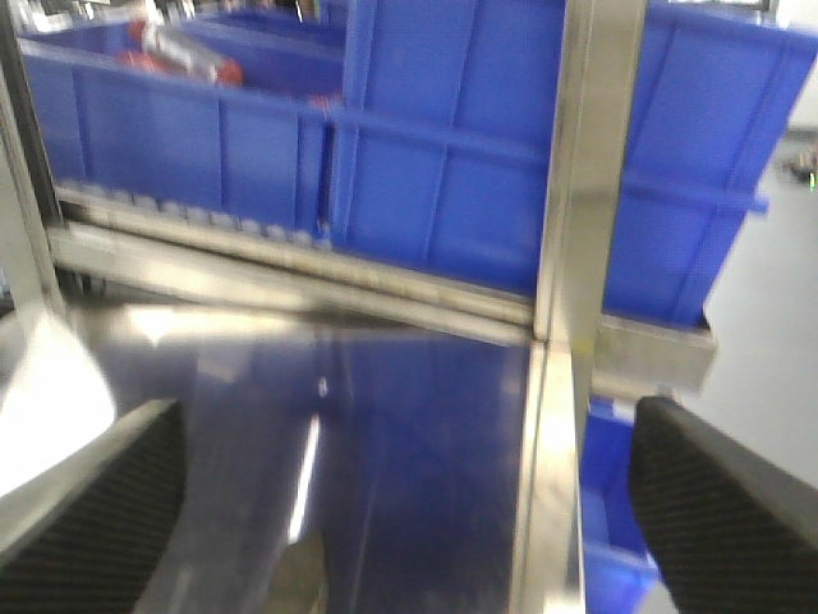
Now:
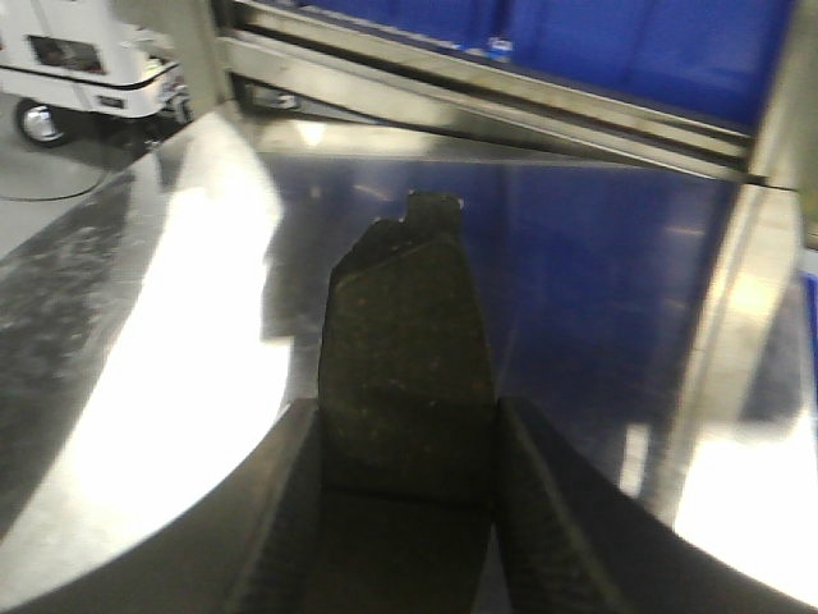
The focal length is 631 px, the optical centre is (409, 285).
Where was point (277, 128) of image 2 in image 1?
[107, 314]
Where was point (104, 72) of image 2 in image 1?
out of view
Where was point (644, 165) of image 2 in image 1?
[452, 330]
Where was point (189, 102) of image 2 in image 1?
[11, 293]
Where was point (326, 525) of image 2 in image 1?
moved
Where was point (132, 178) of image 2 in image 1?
out of view
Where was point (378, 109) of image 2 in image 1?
[210, 291]
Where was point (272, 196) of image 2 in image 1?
[91, 384]
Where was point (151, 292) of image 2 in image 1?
out of view
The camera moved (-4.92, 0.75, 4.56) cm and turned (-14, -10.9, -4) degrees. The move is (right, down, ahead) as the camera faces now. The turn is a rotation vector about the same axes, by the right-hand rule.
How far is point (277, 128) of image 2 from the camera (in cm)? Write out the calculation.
In image 1: (107, 314)
Lens distortion: small
Without the rotation = (107, 314) rotated by (14, 10.9, 4) degrees = (243, 145)
Disparity in x = 243 - 277 = -34 px
Pixels from centre = 243 - 409 = -166 px
Depth = (focal length * move right - pixels from centre * move ahead) / disparity = (631 * (-4.92) - (-166) * 4.56) / (-34) = (-3104.52 - (-756.96)) / (-34) = -2347.56 / (-34) = 69.0 cm
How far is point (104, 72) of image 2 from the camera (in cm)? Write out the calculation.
In image 1: out of view, so can't triangulate
Estimated depth ~ 199.6 cm
